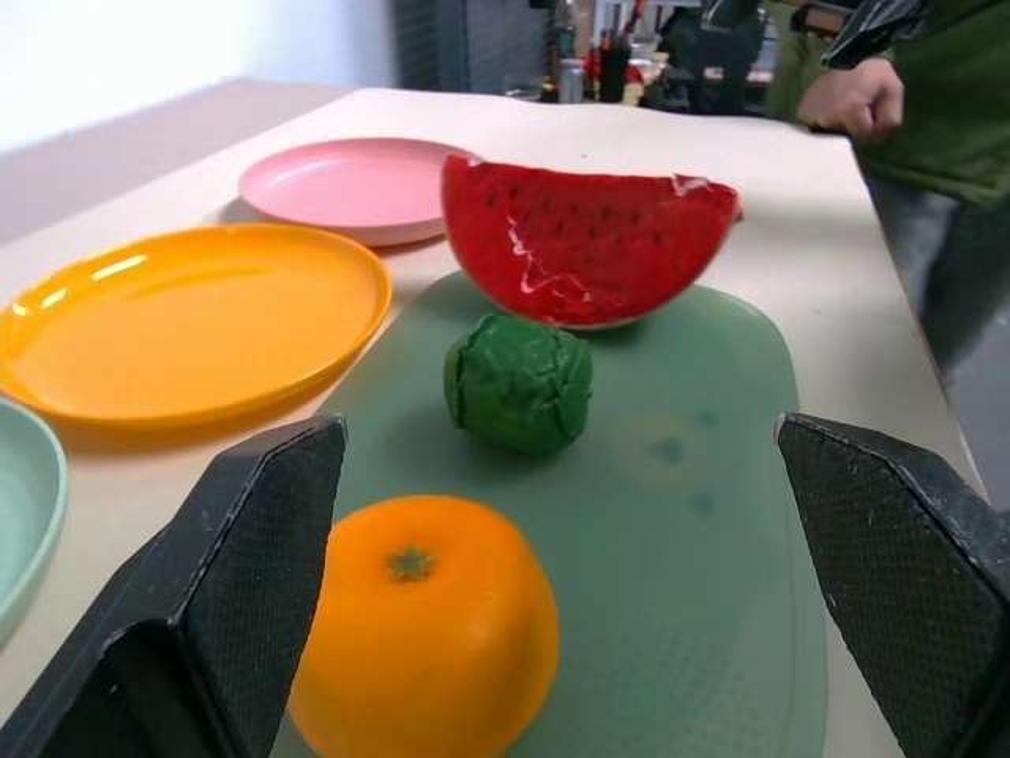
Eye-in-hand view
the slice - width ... 7.6 centimetres.
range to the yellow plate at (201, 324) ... 33.4 centimetres.
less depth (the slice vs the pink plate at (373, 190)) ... The slice.
